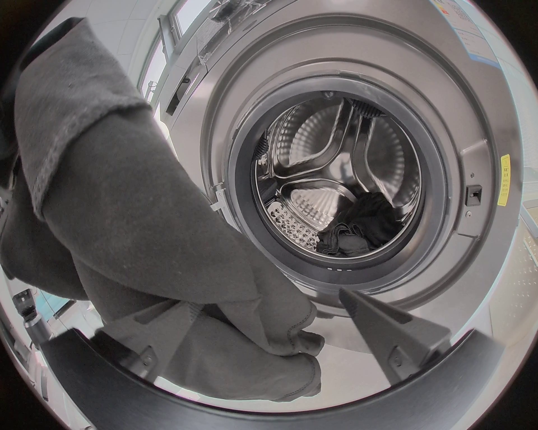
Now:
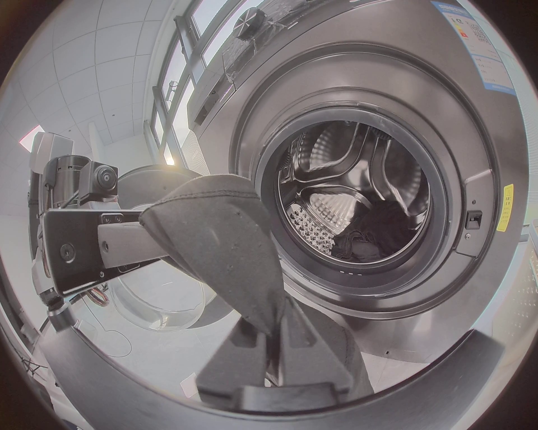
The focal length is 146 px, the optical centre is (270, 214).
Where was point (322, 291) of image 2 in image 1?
[309, 291]
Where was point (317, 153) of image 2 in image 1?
[297, 147]
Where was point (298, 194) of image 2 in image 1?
[279, 191]
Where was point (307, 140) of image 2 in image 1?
[287, 135]
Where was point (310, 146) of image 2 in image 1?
[290, 140]
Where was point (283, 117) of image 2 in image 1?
[257, 95]
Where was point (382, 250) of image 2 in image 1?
[370, 243]
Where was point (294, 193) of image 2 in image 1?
[274, 190]
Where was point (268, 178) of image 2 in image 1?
[243, 167]
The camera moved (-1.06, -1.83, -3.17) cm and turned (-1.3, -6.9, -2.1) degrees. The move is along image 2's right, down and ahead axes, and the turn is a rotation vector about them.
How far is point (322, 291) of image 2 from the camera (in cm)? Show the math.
Same point in image 1: (309, 291)
Lens distortion: too large to triangulate
Estimated depth: about 29.1 cm
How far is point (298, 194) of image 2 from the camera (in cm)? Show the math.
Same point in image 1: (279, 191)
Lens distortion: small
Corrected for the turn = (279, 191) rotated by (1.3, 6.9, 2.1) degrees = (298, 188)
Shift in y = 188 - 194 = -6 px, too small to triangulate
Estimated depth: about 57.8 cm
